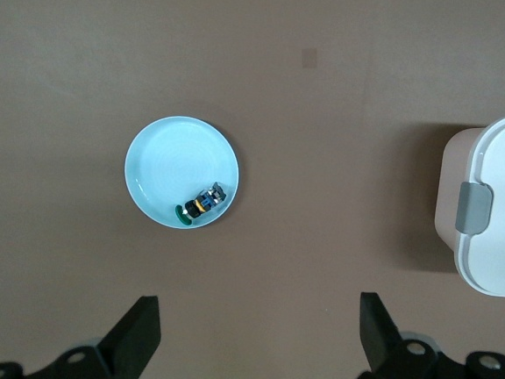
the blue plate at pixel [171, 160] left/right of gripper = Left
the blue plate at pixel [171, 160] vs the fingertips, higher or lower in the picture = Higher
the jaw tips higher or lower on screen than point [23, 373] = Higher
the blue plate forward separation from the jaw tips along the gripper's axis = 40.3 centimeters
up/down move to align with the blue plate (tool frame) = 4.7 centimeters up
